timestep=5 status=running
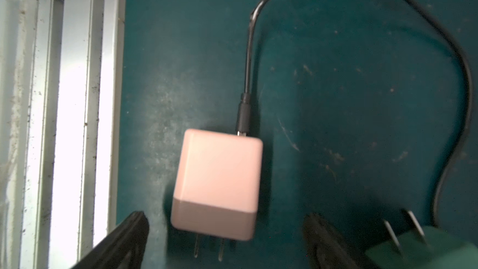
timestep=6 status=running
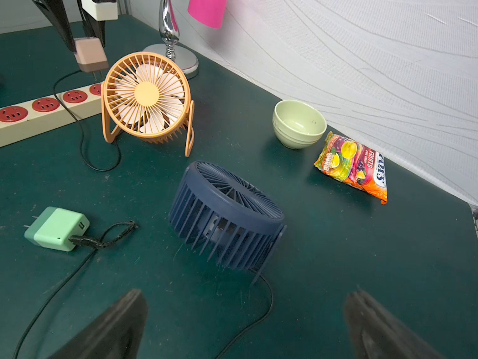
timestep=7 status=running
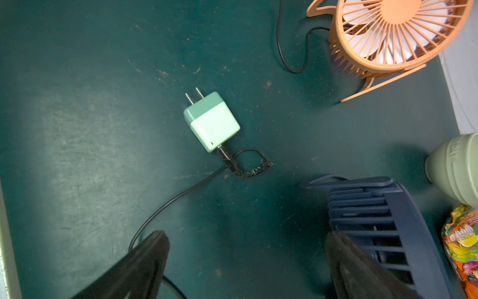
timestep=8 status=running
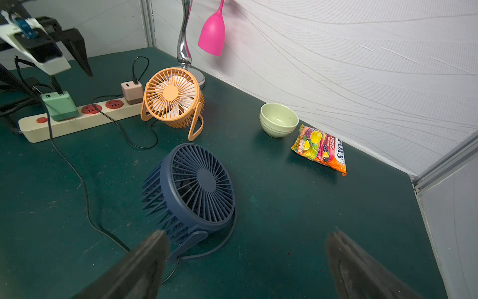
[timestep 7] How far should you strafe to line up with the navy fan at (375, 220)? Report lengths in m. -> 0.110 meters right.
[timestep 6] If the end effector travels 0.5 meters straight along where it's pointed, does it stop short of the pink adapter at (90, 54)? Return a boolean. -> False
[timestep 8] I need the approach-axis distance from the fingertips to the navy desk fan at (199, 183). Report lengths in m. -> 0.128 meters.
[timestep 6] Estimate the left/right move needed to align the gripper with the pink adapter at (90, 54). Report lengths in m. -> 0.253 meters left.
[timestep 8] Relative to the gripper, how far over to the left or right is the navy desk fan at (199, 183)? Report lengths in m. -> 0.068 meters left.
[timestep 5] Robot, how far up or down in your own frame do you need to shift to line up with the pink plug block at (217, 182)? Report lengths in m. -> 0.023 meters up.
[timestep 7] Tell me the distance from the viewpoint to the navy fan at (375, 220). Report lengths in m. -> 0.146 meters.
